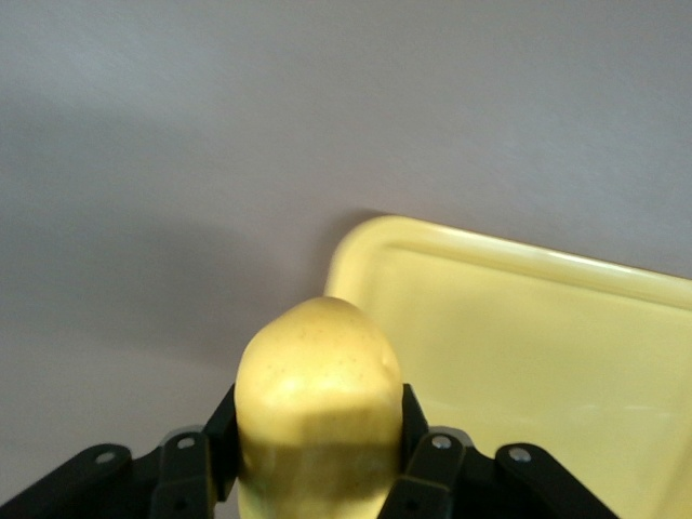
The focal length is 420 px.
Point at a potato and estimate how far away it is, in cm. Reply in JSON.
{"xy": [318, 383], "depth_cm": 11.8}
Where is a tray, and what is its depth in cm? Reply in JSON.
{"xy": [556, 350], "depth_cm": 29.6}
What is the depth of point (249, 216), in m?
0.27
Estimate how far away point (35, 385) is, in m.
0.30
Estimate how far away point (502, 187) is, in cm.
26.6
